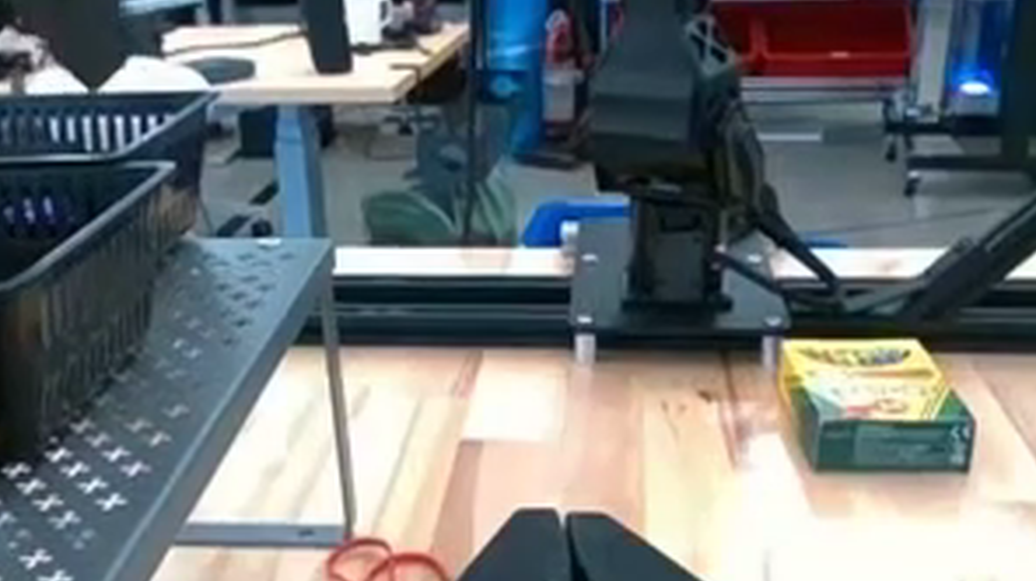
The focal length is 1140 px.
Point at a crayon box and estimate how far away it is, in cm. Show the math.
Location: (880, 414)
Opposite edges: (789, 406), (964, 406)
Size in pixels = 964 − 789 = 175 px
Actual size ≈ 8.0 cm
Depth = focal length × actual size / size in pixels = 1140 × 8.0 / 175 = 52.1 cm
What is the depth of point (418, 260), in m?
0.792
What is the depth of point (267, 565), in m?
0.485
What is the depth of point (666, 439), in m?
0.573
